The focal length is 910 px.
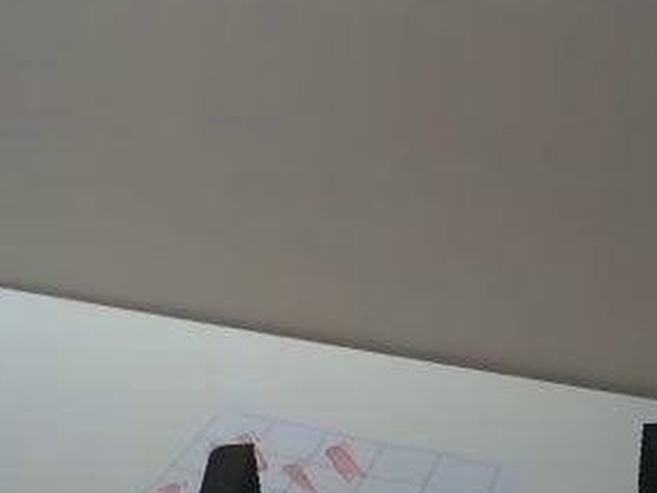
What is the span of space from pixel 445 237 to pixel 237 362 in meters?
0.18

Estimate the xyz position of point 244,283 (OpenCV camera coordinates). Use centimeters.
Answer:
(-6.4, 2.8, 71.9)

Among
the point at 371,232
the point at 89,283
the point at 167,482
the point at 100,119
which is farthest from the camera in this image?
the point at 89,283

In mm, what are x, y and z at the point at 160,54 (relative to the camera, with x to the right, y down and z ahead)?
(-119, -138, 668)

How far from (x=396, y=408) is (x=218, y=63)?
27.1 cm

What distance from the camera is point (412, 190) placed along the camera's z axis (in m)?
0.64

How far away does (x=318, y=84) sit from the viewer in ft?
2.07

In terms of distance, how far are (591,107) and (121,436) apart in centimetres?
36.9

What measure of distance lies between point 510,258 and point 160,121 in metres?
0.28

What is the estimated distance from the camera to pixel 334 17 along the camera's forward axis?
1.990ft

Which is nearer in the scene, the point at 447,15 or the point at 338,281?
the point at 447,15

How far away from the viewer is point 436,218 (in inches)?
25.02

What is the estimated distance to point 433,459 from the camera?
57.3 cm

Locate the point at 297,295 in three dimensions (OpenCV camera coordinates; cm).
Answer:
(-2.3, 3.7, 70.5)

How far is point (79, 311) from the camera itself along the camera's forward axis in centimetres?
75.8

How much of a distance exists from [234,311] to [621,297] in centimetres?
30.0

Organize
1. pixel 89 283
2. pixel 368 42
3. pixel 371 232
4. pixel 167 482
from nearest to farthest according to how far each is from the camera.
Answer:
pixel 167 482, pixel 368 42, pixel 371 232, pixel 89 283

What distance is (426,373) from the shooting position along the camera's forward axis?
658mm

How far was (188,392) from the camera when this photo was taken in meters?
0.65

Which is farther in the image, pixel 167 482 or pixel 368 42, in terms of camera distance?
pixel 368 42

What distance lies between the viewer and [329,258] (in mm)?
681

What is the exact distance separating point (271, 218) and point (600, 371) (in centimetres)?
26.4

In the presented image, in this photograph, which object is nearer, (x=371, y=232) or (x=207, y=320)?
(x=371, y=232)
